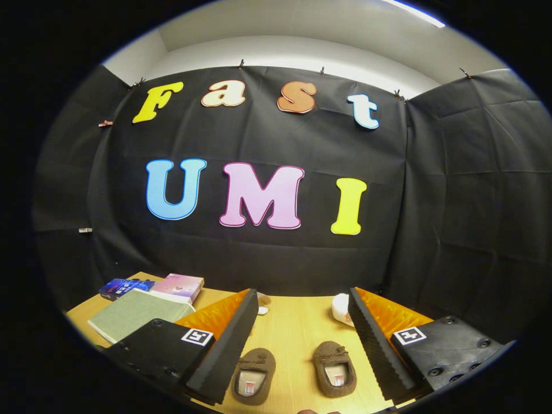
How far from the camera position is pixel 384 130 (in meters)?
0.875

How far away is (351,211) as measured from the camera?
2.819 ft

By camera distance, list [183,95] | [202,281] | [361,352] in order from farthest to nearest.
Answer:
[183,95]
[202,281]
[361,352]

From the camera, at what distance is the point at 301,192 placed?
83.6cm

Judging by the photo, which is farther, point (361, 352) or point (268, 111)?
point (268, 111)

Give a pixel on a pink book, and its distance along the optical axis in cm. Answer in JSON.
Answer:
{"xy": [179, 286], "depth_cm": 56.6}

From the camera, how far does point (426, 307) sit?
0.554 meters

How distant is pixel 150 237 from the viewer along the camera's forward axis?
80.6 centimetres

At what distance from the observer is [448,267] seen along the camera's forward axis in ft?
1.723

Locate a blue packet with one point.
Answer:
(120, 286)

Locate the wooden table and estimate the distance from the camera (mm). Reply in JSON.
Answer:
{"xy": [296, 327], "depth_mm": 488}

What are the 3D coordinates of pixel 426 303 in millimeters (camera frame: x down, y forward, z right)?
(536, 567, 701)

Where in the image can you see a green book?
(135, 319)

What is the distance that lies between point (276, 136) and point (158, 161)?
0.608 m

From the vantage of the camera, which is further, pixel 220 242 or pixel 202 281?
pixel 220 242

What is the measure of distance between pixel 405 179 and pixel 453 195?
13.25 inches

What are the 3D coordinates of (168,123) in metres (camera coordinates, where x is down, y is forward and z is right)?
(-0.505, 0.790, -0.593)

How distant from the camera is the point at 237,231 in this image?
81.3 cm

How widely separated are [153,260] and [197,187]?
520mm

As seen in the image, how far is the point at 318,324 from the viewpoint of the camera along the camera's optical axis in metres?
0.498

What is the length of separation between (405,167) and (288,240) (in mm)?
822
